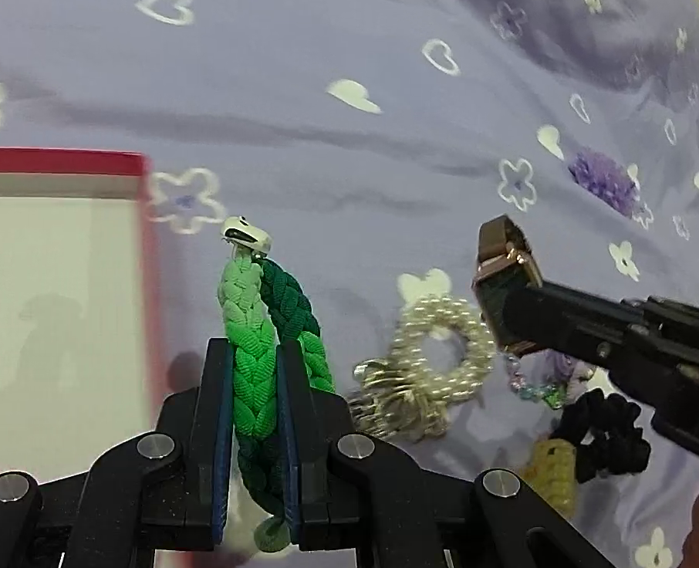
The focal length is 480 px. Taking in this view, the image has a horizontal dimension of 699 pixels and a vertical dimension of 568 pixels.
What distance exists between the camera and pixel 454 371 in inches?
9.45

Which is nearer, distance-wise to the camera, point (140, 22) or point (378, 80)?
point (140, 22)

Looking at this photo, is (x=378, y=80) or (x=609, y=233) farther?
(x=609, y=233)

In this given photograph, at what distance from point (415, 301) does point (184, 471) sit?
0.633ft

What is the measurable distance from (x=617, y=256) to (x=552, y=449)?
243 mm

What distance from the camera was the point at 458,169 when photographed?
328 millimetres

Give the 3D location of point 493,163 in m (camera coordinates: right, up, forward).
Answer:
(0.112, 0.087, 0.344)

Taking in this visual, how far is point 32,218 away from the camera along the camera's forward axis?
189 millimetres

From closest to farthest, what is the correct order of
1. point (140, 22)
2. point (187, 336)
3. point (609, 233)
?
point (187, 336) → point (140, 22) → point (609, 233)

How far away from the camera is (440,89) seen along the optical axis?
14.70 inches

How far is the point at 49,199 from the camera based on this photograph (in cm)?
19.8

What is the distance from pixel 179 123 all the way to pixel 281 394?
0.204m

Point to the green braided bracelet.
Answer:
(265, 335)

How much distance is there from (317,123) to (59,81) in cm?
16.3

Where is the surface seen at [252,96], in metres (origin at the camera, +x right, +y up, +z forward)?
(-0.057, 0.116, 0.274)

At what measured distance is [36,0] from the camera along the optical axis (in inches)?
8.72

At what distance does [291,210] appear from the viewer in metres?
0.254

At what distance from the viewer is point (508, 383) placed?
25.9 centimetres
